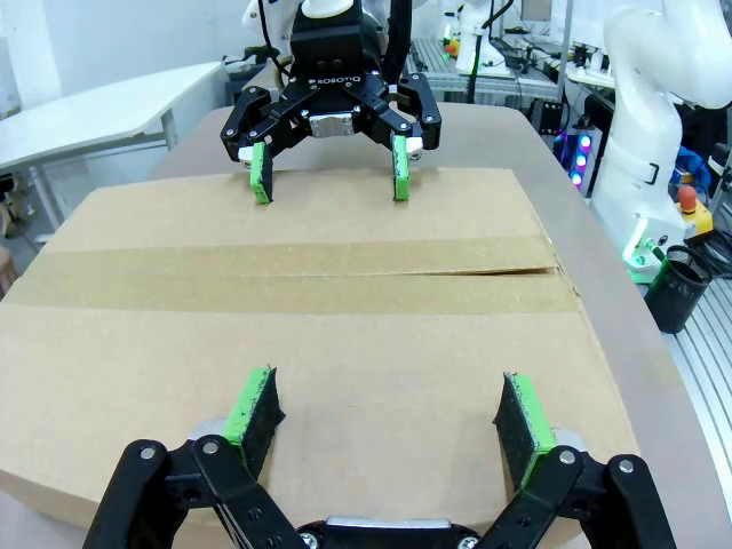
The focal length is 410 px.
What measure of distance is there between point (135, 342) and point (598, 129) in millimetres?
2229

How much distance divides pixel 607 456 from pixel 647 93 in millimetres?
540

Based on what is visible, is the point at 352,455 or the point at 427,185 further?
the point at 427,185

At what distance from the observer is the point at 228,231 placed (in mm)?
235

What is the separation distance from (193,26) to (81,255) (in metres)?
2.53

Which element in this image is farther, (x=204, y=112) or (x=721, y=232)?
(x=204, y=112)

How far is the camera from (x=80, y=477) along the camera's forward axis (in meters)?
0.12

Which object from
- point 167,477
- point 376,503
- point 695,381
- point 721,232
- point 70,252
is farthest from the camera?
point 721,232

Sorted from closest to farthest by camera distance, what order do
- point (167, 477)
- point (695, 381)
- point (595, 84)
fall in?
1. point (167, 477)
2. point (695, 381)
3. point (595, 84)

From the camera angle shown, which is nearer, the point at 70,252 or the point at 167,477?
the point at 167,477

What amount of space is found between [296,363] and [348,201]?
130 millimetres

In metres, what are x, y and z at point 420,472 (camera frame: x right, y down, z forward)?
(0.018, 0.063, 0.126)

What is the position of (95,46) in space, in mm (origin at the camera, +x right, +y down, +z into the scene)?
(-1135, -981, 1268)

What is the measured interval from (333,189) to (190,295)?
0.12 metres

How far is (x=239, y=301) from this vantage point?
0.616ft

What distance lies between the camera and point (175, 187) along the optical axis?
0.932ft

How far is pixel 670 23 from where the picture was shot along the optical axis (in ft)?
1.14

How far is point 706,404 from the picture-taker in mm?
386

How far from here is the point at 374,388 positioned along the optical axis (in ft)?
0.50

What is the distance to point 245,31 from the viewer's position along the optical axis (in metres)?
2.43

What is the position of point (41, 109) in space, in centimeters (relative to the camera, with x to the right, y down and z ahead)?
(-116.6, -61.6, 106.4)

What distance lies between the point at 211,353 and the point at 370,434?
75mm

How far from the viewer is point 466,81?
1.37 meters
